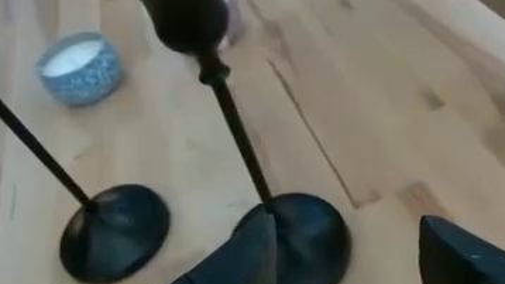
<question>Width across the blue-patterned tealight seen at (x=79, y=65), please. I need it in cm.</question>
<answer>5.9 cm</answer>
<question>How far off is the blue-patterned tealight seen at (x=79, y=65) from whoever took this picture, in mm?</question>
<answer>355 mm</answer>
